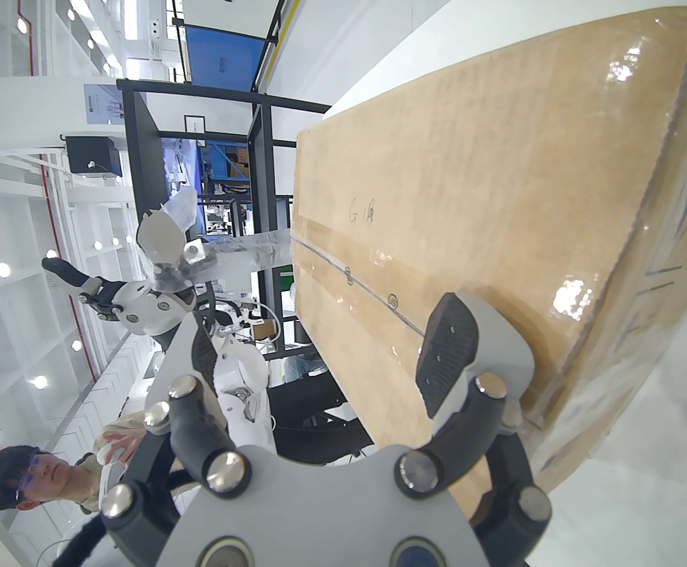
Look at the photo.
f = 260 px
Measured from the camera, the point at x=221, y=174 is 106 inches away.
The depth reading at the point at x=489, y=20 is 9 inches.
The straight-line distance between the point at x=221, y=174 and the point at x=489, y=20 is 117 inches.
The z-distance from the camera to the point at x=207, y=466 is 2 inches.
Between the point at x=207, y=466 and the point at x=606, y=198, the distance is 5 inches.
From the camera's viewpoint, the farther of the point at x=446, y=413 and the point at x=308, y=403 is the point at x=308, y=403.
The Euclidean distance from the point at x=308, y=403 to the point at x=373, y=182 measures 38 inches.
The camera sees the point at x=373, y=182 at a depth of 7 inches.
